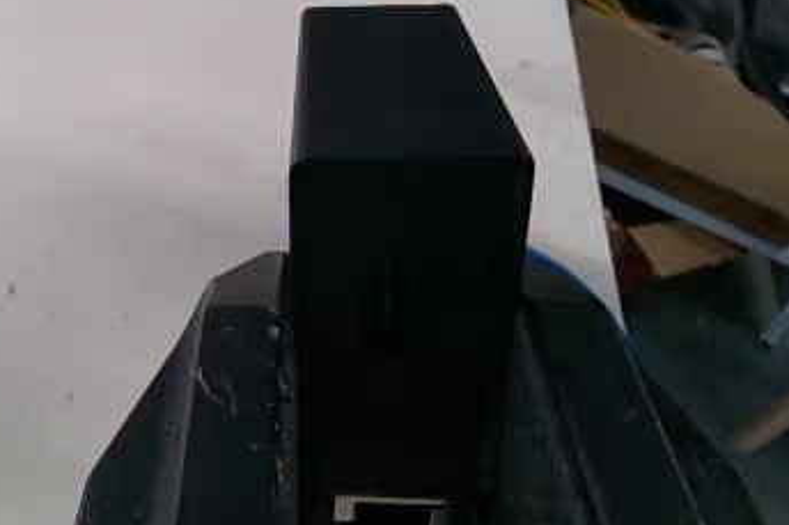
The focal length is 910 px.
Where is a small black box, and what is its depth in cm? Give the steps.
Location: (413, 166)
Edge pixels: (292, 327), (512, 327)
Apparent span = 512 - 292 = 220 px
Actual span ≈ 1.9 cm
Distance from the camera = focal length * actual span / apparent span = 910 * 1.9 / 220 = 7.9 cm
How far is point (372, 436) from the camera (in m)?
0.083
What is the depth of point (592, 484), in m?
0.062
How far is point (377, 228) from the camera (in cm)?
7.6
